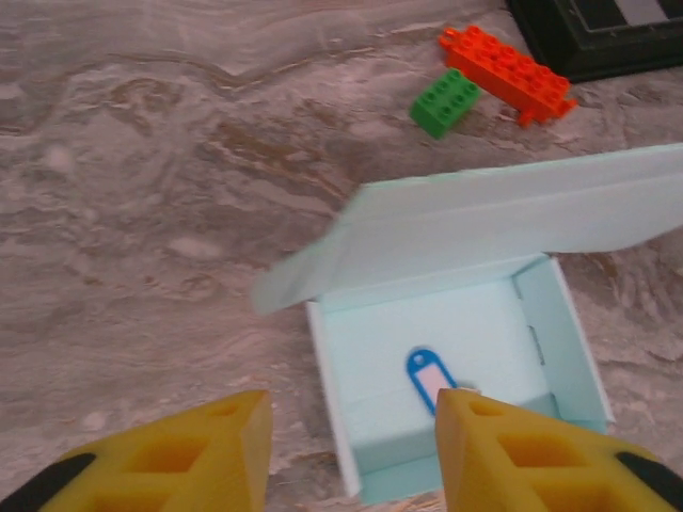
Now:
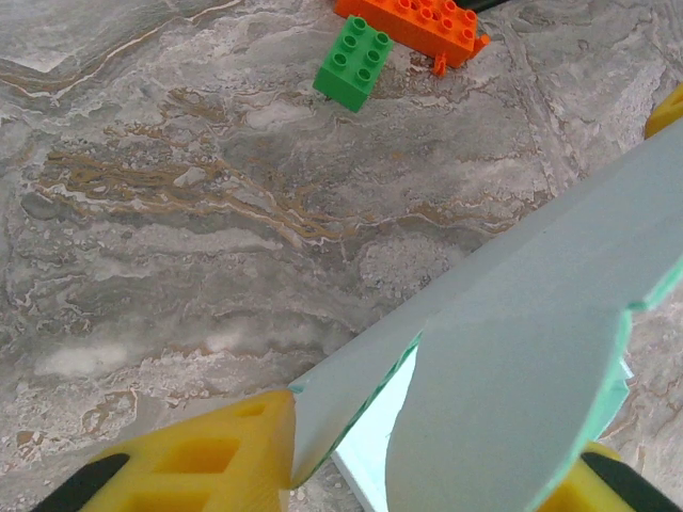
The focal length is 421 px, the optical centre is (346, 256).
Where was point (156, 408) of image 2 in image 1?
[223, 293]
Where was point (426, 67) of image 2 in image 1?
[513, 118]
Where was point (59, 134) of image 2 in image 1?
[228, 113]
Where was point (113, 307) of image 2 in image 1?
[222, 223]
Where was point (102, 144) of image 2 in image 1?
[250, 123]
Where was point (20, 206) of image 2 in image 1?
[193, 149]
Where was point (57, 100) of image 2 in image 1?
[234, 93]
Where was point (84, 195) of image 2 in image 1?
[230, 151]
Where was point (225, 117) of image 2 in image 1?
[335, 123]
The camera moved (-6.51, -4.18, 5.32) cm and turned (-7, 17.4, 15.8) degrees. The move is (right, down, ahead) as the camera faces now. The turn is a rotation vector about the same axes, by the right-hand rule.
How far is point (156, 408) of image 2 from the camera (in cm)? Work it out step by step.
Same point in image 1: (223, 293)
Lens distortion: small
Corrected for the turn = (223, 293) rotated by (7, -17.4, -15.8) degrees = (79, 299)
Shift in y = 299 - 408 = -109 px
Pixels from centre = 299 - 256 = 43 px
Depth = (focal length × move down - pixels from centre × move ahead) / shift = (421 × (-4.18) - 43 × 5.32) / (-109) = (-1759.78 - 228.76) / (-109) = -1988.54 / (-109) = 18.2 cm
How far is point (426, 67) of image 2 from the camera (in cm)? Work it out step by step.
Same point in image 1: (513, 118)
Lens distortion: small
Corrected for the turn = (513, 118) rotated by (7, -17.4, -15.8) degrees = (334, 45)
Shift in x = 334 - 426 = -92 px
Pixels from centre = 334 - 346 = -12 px
Depth = (focal length × move right - pixels from centre × move ahead) / shift = (421 × (-6.51) - (-12) × 5.32) / (-92) = (-2740.71 - (-63.84)) / (-92) = -2676.87 / (-92) = 29.1 cm
